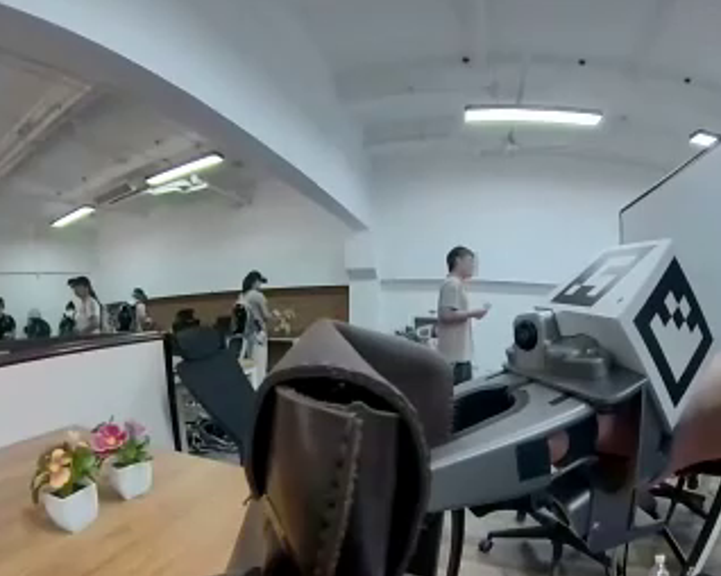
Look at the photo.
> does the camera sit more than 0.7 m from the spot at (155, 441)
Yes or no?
Yes
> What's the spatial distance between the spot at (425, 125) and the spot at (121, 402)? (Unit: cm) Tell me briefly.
Measured in 3D, the distance from the spot at (425, 125) to the spot at (121, 402) is 430.5 cm.
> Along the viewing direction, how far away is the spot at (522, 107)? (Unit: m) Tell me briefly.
The spot at (522, 107) sits 3.054 m from the camera.
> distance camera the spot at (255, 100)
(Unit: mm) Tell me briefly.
The z-distance from the camera to the spot at (255, 100) is 2212 mm.
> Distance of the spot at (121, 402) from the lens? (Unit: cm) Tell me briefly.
The spot at (121, 402) lies at roughly 100.4 cm from the camera.
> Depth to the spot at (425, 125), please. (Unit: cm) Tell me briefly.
From the lens, the spot at (425, 125) is about 422.6 cm away.
